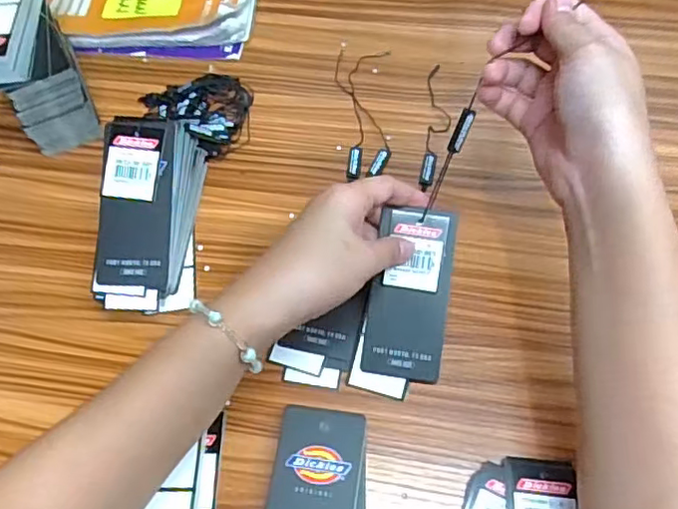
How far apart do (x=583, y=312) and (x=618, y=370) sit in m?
0.03

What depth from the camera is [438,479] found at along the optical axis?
1.149 ft

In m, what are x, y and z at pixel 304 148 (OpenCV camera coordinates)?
(-0.027, -0.084, 0.477)

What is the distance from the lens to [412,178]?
1.484 ft

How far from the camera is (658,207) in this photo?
272mm

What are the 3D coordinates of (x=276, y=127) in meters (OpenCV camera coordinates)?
(-0.051, -0.104, 0.488)

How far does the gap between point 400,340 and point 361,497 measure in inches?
3.76

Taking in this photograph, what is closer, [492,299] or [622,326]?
[622,326]

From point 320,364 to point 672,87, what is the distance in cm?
37.0

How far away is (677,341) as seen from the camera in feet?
0.87

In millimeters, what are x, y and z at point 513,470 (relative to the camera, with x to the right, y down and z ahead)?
(101, 125, 346)

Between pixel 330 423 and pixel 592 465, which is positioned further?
pixel 330 423

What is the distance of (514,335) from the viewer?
0.39 m

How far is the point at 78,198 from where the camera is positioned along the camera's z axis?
0.47 m

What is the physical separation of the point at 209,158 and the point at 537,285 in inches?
10.28

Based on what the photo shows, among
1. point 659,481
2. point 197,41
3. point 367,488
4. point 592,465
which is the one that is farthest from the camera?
point 197,41

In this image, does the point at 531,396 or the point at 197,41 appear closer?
the point at 531,396

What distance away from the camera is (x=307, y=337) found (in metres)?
0.39

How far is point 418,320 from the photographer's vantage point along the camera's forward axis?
38.0cm

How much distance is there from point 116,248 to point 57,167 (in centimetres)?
13.8

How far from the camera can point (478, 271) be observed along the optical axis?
411 mm

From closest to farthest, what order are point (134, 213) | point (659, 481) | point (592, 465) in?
1. point (659, 481)
2. point (592, 465)
3. point (134, 213)
